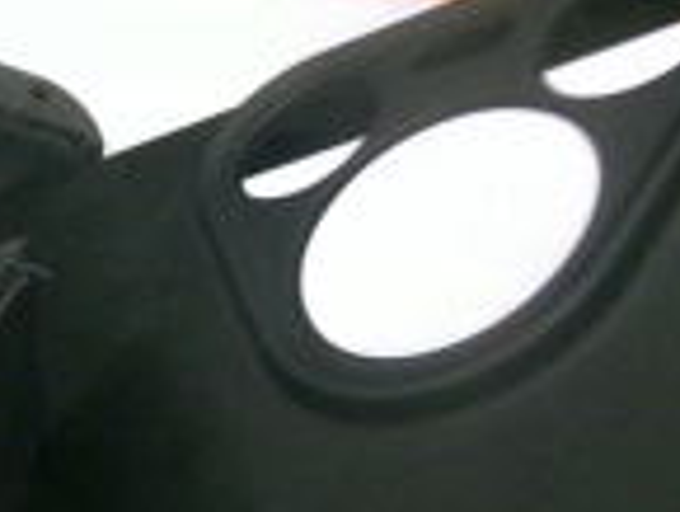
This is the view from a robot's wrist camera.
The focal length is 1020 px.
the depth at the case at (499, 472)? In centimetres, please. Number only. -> 7.1
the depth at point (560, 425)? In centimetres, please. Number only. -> 7.1
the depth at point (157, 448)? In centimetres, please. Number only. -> 9.0
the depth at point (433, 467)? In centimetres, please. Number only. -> 7.3
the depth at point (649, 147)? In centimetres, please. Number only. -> 7.2
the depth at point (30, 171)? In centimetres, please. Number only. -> 14.8
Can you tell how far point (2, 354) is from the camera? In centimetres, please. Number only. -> 8.9
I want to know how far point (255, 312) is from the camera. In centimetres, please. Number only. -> 8.5
